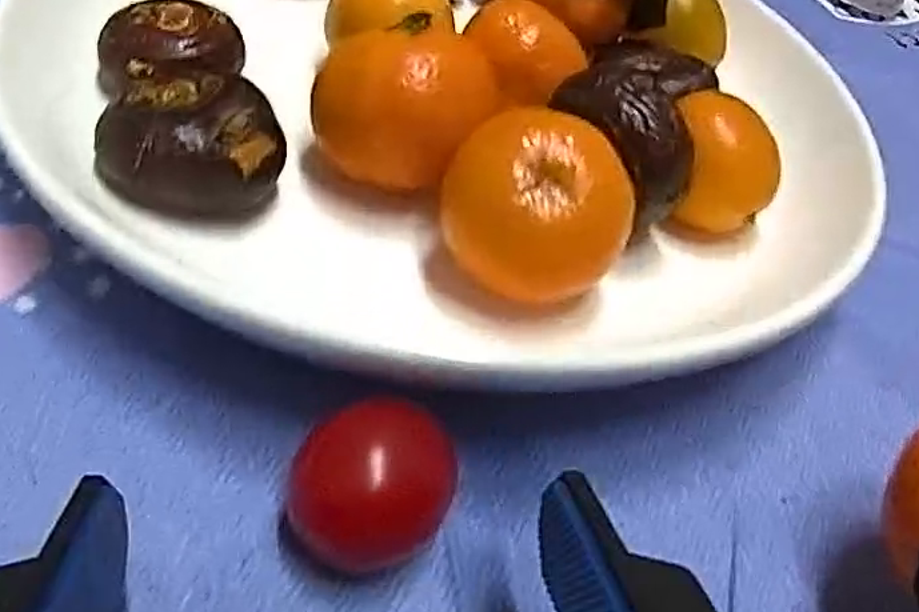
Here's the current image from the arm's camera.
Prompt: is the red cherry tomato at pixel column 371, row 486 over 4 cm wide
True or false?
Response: false

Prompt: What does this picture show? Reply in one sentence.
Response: It shows a gripper's jaws on either side of a small red tomato on a blue cloth, with a white plate of orange and dark brown fruits behind it.

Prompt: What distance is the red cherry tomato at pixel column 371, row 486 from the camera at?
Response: ~12.8 cm

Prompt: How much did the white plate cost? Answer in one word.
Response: Unknown

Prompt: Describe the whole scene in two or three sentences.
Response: A white plate holding small orange fruits and some dark brown, wrinkled or shiny pieces sits on a blue cloth. A shiny red cherry tomato lies on the cloth in front of the plate, between the two dark jaws of a gripper. Part of another orange-red item shows at the right edge.

